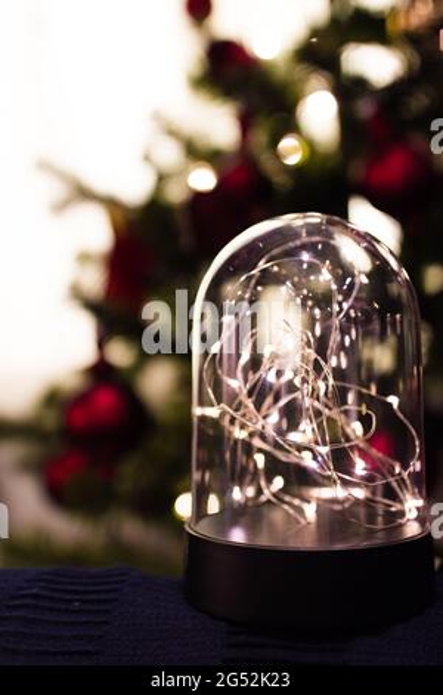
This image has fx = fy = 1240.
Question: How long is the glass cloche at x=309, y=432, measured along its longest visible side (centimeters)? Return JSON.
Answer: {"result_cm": 19.7}

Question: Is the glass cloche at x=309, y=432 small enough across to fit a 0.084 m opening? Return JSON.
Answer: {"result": false}

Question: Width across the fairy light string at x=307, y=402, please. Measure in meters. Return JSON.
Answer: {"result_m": 0.085}

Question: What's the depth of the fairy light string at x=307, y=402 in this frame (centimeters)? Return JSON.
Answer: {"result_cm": 57.9}

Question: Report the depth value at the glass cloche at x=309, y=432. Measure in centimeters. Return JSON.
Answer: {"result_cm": 57.8}

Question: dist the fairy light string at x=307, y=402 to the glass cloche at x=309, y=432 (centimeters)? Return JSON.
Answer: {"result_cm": 1.4}

